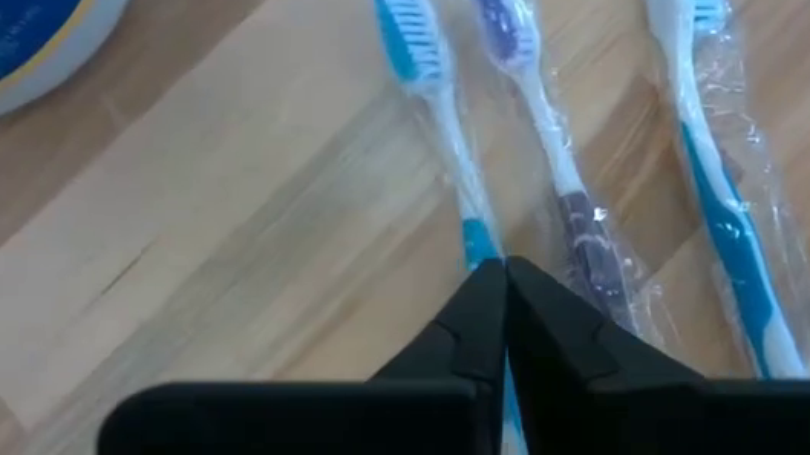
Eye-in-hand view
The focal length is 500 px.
Which half of the photo should I crop off to remove the handle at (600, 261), left or right?
Answer: Right
Suppose a robot drags the handle a little to the left. Relative to the image, is that away from the centre or toward the centre?
Answer: Toward the centre
